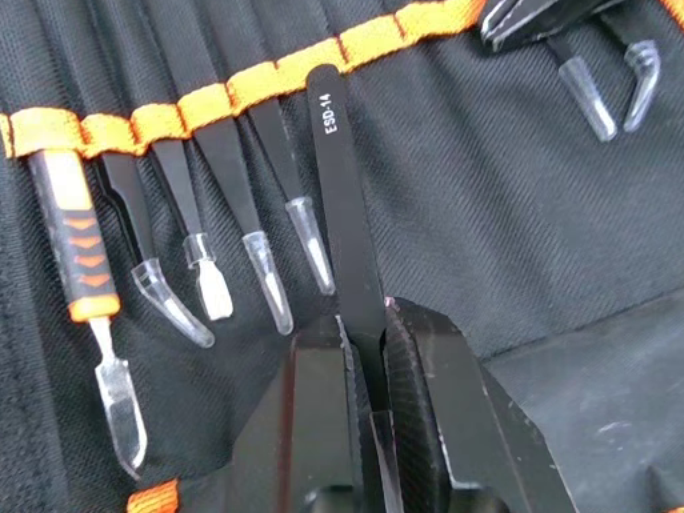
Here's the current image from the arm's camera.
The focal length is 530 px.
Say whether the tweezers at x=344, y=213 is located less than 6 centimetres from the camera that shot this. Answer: No
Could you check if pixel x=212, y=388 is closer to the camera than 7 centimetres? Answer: No
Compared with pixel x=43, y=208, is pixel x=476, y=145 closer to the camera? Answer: No
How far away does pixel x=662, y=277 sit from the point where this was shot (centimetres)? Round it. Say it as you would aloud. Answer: Twelve centimetres
